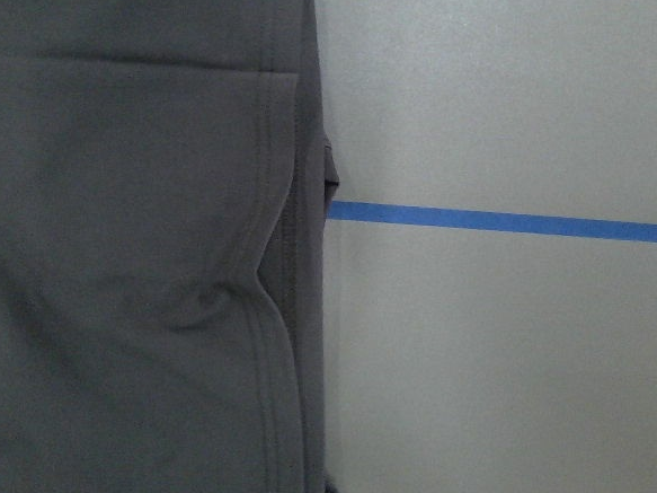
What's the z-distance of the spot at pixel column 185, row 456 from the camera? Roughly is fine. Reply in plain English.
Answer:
About 277 millimeters from the camera.
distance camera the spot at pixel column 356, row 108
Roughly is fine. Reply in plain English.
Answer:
The camera is 275 millimeters from the spot at pixel column 356, row 108.
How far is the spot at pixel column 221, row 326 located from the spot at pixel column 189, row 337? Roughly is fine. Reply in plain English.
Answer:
17 millimeters
